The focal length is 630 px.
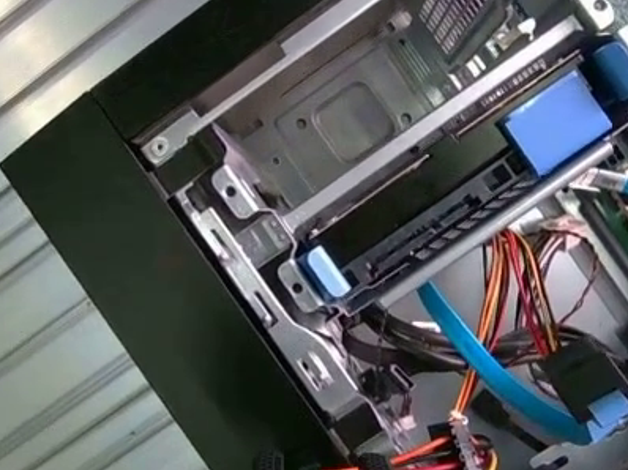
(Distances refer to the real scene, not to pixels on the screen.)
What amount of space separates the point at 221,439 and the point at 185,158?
82mm

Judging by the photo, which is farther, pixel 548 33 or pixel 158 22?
pixel 158 22

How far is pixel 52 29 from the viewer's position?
0.352m

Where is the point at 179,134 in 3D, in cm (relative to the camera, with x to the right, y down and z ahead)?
(-4.0, -2.9, 18.1)

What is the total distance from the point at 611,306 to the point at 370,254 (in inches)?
8.01

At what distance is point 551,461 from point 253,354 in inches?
7.18

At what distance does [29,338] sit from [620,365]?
12.37 inches

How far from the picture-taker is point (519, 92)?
192mm

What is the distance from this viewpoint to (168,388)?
179mm

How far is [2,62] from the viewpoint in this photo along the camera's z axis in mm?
353

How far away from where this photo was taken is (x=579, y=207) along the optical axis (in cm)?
33.6

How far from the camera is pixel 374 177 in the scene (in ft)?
0.649

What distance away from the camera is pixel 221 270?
182 millimetres

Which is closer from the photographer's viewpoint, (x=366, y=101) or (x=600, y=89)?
(x=600, y=89)

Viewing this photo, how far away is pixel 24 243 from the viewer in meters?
0.356

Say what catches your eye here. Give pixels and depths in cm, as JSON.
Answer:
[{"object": "disk", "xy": [458, 223], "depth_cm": 20.0}]

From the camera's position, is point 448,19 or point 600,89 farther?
point 448,19

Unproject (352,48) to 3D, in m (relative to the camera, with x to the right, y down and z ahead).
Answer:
(0.021, -0.102, 0.341)
